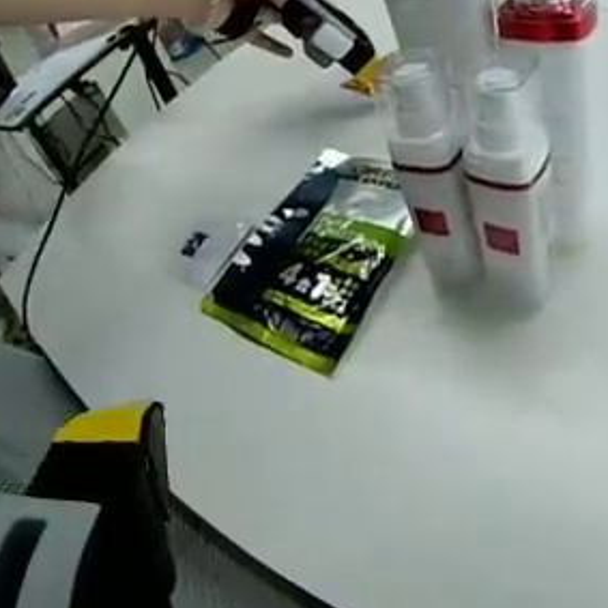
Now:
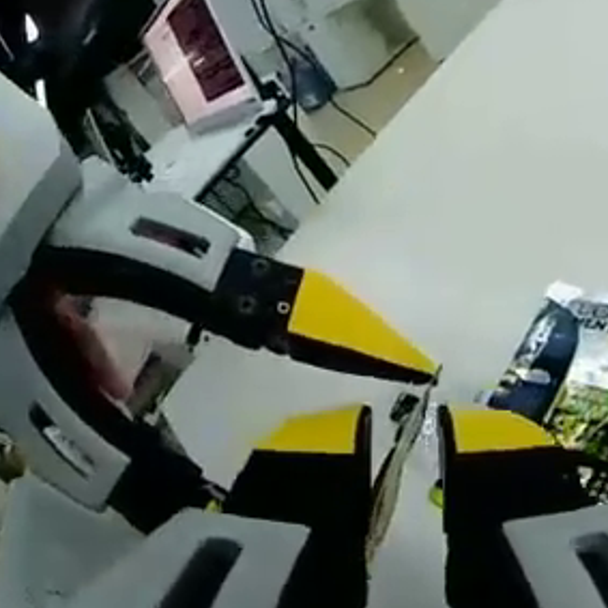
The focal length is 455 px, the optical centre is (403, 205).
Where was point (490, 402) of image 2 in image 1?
[256, 234]
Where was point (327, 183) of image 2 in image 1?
[168, 98]
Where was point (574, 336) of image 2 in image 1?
[333, 184]
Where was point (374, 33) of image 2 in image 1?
out of view
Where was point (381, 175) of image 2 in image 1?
[216, 90]
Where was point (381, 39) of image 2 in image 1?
out of view
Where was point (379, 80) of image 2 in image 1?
hidden
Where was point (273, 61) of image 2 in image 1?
hidden
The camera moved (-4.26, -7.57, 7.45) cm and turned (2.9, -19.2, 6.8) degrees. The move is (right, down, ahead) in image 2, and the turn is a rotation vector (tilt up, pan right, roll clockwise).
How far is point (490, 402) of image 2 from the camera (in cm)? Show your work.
Match in image 1: (256, 234)
Lens distortion: too large to triangulate
Depth by eye ≈ 24.9 cm
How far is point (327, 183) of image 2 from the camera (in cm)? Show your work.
Match in image 1: (168, 98)
Lens distortion: too large to triangulate
Depth by eye ≈ 87.8 cm
